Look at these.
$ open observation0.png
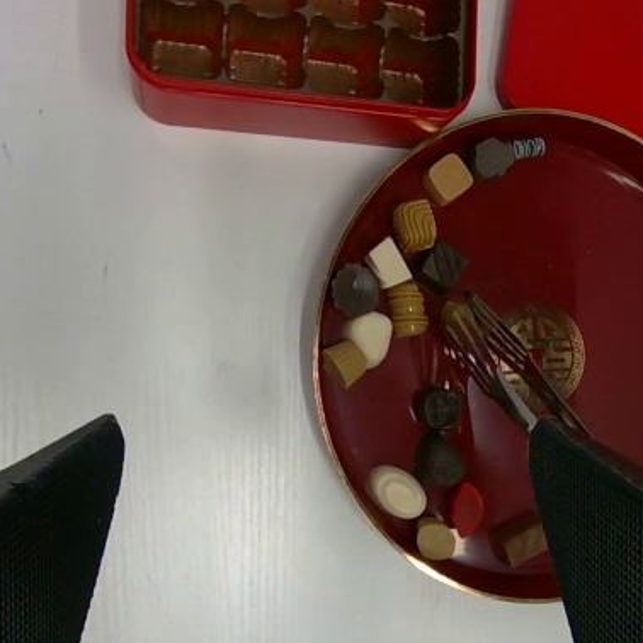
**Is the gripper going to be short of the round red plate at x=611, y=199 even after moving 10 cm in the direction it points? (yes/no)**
yes

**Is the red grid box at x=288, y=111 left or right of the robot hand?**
left

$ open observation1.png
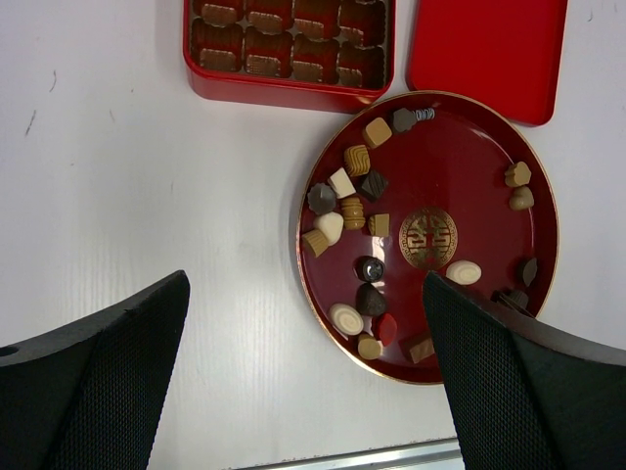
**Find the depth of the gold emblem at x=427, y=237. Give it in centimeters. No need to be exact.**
42 cm

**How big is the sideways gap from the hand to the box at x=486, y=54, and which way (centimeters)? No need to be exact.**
20 cm right

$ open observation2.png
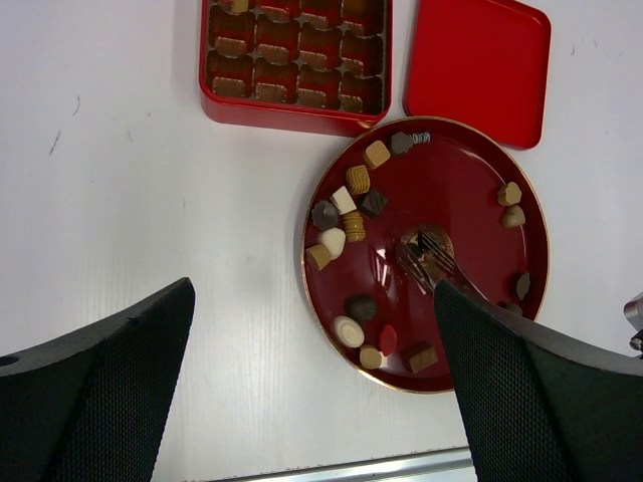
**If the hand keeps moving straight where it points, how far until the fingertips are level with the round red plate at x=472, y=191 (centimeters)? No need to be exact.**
27 cm

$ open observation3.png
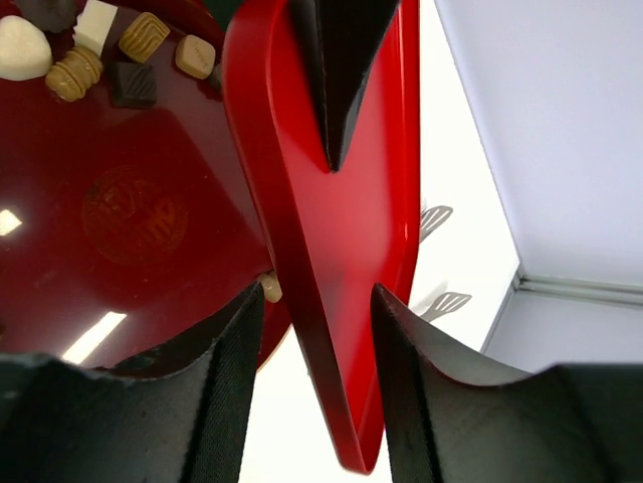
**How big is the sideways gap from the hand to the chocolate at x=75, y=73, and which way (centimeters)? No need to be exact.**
14 cm left

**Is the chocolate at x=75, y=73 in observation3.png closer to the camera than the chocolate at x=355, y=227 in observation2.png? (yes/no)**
yes

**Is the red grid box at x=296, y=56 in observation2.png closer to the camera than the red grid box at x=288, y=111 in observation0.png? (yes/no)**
no

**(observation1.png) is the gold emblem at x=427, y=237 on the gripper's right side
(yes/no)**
yes

